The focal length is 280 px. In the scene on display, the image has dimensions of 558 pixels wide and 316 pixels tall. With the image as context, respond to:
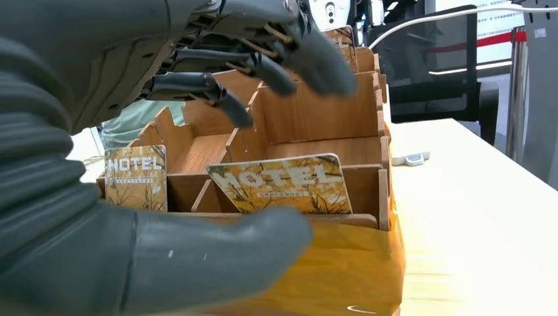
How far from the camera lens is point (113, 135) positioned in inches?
35.53

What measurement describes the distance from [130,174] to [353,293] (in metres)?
0.152

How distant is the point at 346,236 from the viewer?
0.118 metres

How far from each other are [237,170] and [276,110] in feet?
0.445

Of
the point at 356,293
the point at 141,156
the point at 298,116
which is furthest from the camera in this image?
the point at 298,116

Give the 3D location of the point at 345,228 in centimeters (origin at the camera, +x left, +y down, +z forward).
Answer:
(-2.6, 2.8, 11.7)

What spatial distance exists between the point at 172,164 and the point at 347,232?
0.649ft

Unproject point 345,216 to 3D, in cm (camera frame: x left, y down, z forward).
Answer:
(-2.7, 2.3, 11.8)

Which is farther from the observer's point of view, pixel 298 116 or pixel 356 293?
pixel 298 116

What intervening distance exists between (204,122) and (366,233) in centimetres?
22.0

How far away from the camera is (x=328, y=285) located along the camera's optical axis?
13.1cm

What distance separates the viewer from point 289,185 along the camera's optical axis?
0.110m

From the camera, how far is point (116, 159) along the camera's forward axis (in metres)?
0.189

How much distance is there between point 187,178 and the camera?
0.565 ft

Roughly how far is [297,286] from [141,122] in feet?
3.033

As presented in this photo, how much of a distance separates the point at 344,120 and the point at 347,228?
124mm

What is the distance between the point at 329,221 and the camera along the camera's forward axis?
11.9 centimetres

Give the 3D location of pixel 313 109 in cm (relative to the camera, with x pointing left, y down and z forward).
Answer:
(-2.6, -4.0, 22.7)

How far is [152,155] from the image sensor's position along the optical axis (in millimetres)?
179

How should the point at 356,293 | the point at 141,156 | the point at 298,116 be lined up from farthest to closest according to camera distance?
the point at 298,116, the point at 141,156, the point at 356,293

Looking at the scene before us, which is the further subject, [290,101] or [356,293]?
[290,101]

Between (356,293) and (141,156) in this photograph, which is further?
(141,156)

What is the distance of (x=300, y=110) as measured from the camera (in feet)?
0.754
